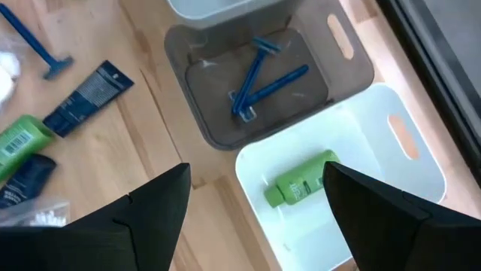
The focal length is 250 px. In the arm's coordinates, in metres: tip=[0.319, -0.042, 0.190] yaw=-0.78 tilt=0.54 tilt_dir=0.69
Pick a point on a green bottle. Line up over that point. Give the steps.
Green bottle: at (305, 184)
Where the gripper would land: (243, 177)
Gap right in the image ≈ 0.076 m
Gap up in the image ≈ -0.007 m
Image right, in the arm's axes = (cos(yaw), sin(yaw)) = (cos(-0.78), sin(-0.78)) = (0.711, -0.703)
Image up, in the arm's axes = (-sin(yaw), cos(yaw)) = (0.703, 0.711)
Move = gap right · image right + gap up · image up = 0.076 · (0.711, -0.703) + (-0.007) · (0.703, 0.711) = (0.049, -0.058) m
New position = tip + move = (0.319, -0.042) + (0.049, -0.058) = (0.368, -0.100) m
Distance to move = √(0.049² + (-0.058)²) = 0.076 m
Lined up to begin with (within 0.02 m)? 0.076 ≥ 0.02, so no
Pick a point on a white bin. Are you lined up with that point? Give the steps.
White bin: at (391, 143)
Where the gripper would land: (243, 177)
Gap right in the image ≈ 0.183 m
Gap up in the image ≈ 0.041 m
Image right, in the arm's axes = (cos(yaw), sin(yaw)) = (cos(-0.78), sin(-0.78)) = (0.711, -0.703)
Image up, in the arm's axes = (-sin(yaw), cos(yaw)) = (0.703, 0.711)
Move = gap right · image right + gap up · image up = 0.183 · (0.711, -0.703) + 0.041 · (0.703, 0.711) = (0.159, -0.099) m
New position = tip + move = (0.319, -0.042) + (0.159, -0.099) = (0.478, -0.141) m
Distance to move = √(0.159² + (-0.099)²) = 0.187 m
Lined up (within 0.02 m)? 0.187 ≥ 0.02, so no
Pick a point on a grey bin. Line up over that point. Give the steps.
Grey bin: at (262, 83)
Where the gripper would land: (243, 177)
Gap right in the image ≈ 0.031 m
Gap up in the image ≈ 0.124 m
Image right, in the arm's axes = (cos(yaw), sin(yaw)) = (cos(-0.78), sin(-0.78)) = (0.711, -0.703)
Image up, in the arm's axes = (-sin(yaw), cos(yaw)) = (0.703, 0.711)
Move = gap right · image right + gap up · image up = 0.031 · (0.711, -0.703) + 0.124 · (0.703, 0.711) = (0.109, 0.066) m
New position = tip + move = (0.319, -0.042) + (0.109, 0.066) = (0.428, 0.024) m
Distance to move = √(0.109² + 0.066²) = 0.127 m
Lined up to begin with (within 0.02 m)? 0.127 ≥ 0.02, so no
